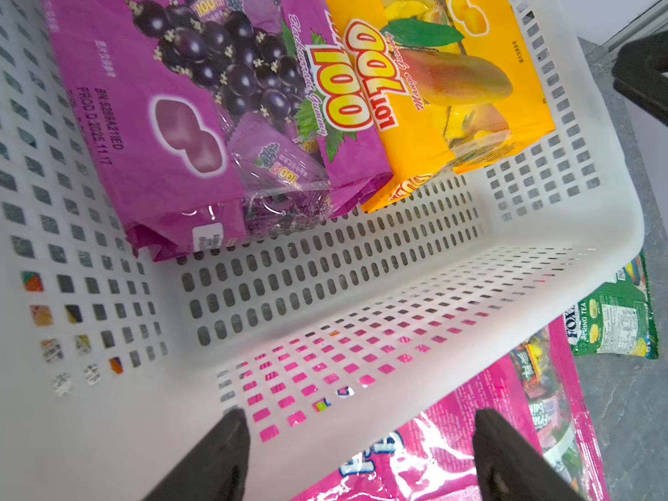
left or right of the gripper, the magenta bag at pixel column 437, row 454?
Easy: right.
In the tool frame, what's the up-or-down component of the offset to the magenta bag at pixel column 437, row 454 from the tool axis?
Jog 0.106 meters down.
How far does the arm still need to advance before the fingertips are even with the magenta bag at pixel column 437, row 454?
0.056 meters more.
